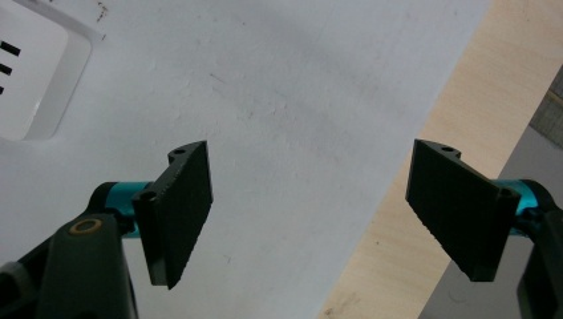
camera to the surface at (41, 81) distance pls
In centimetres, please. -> 19.2cm
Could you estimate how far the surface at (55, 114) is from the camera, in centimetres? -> 21.3cm
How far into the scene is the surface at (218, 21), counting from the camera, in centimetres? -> 22.8cm
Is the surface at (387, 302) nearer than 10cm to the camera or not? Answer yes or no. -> No
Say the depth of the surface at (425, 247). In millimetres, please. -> 305mm
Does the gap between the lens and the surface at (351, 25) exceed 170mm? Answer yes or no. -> Yes
